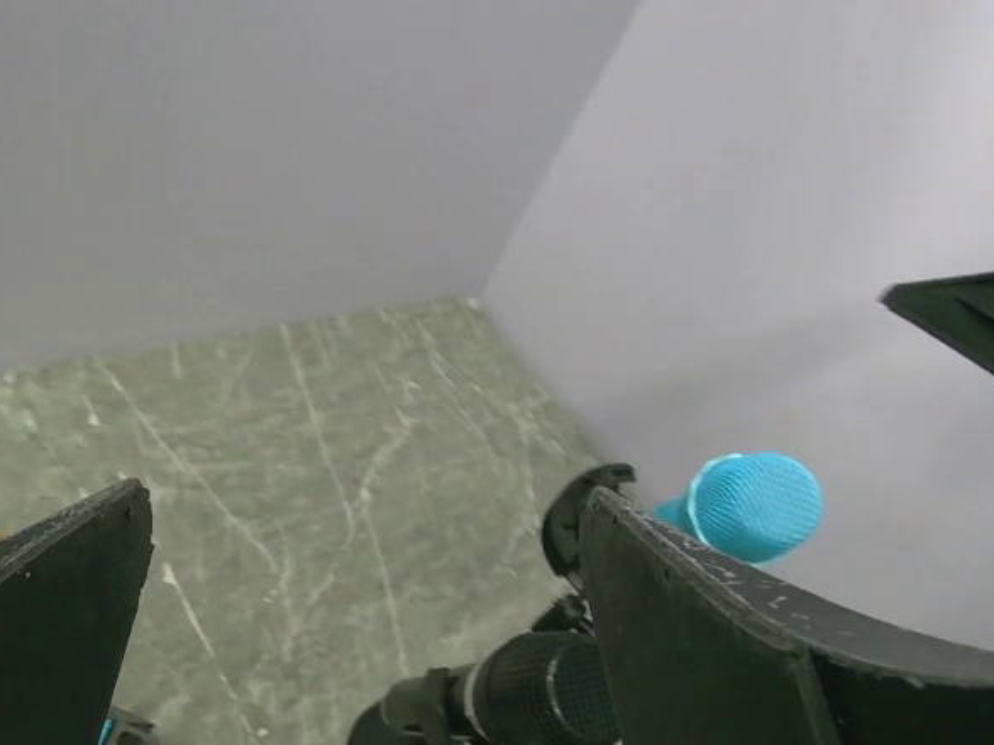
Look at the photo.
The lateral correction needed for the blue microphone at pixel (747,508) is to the right.
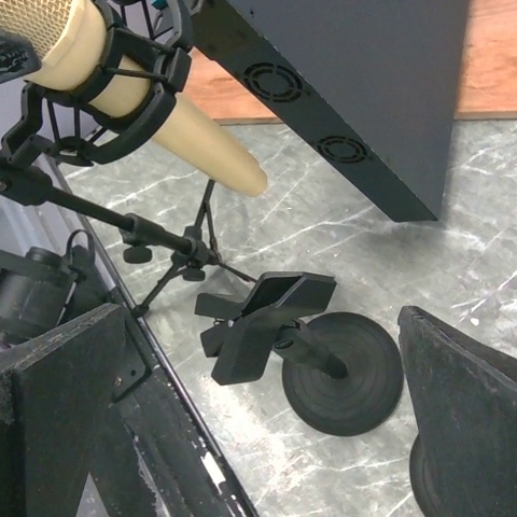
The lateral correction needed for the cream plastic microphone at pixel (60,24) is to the left.
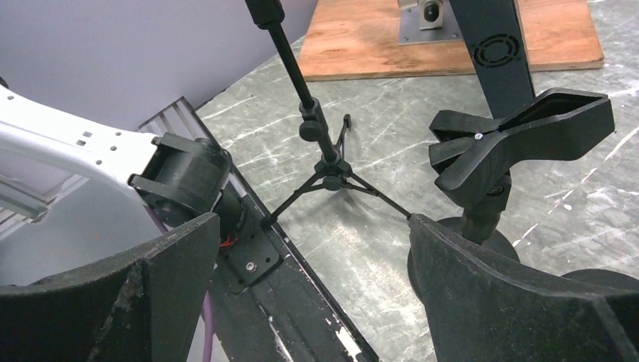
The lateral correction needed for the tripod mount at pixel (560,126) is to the right.
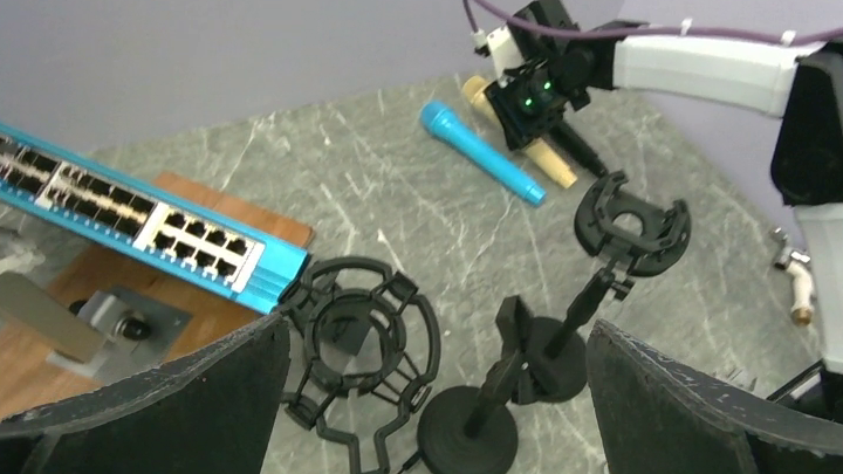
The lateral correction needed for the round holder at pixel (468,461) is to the right.
